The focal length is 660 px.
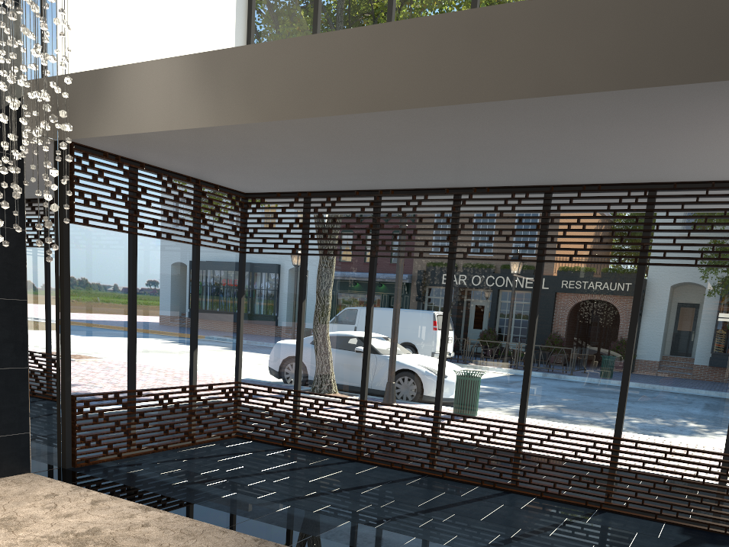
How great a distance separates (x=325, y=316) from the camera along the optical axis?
7246 mm

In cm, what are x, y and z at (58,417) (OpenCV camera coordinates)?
(-273, 126, 577)

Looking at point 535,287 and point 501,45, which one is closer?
point 501,45

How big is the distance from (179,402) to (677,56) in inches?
211

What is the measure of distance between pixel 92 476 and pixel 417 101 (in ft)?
13.3

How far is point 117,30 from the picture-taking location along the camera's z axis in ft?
21.4

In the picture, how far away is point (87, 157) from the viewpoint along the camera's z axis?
6043mm

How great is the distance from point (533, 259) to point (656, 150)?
164 centimetres

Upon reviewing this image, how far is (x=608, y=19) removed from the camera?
12.3 feet

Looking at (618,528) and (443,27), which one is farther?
(618,528)

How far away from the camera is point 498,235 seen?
20.6 ft

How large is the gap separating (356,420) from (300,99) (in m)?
3.42

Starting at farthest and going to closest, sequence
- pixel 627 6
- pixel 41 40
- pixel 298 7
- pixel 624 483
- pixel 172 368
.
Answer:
1. pixel 298 7
2. pixel 172 368
3. pixel 41 40
4. pixel 624 483
5. pixel 627 6

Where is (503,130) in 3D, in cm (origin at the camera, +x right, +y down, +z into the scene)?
(89, -89, 456)

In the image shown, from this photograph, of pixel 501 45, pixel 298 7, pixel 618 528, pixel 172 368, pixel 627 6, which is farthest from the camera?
pixel 298 7

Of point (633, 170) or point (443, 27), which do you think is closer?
point (443, 27)

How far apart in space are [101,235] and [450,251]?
3.23 m

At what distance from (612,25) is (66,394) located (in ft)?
16.3

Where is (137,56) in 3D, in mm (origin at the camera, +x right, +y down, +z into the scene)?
(-2071, -1915, 6688)

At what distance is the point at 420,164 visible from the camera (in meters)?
5.71

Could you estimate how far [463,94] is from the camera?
4117 mm

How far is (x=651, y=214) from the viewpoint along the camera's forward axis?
569 cm

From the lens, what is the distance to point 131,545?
12.9 feet
